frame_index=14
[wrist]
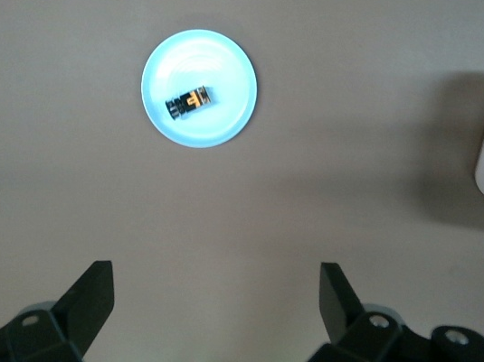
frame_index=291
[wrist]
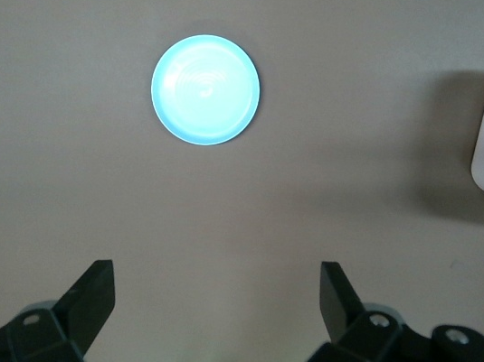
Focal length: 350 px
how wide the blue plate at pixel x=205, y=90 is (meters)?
0.186 m.
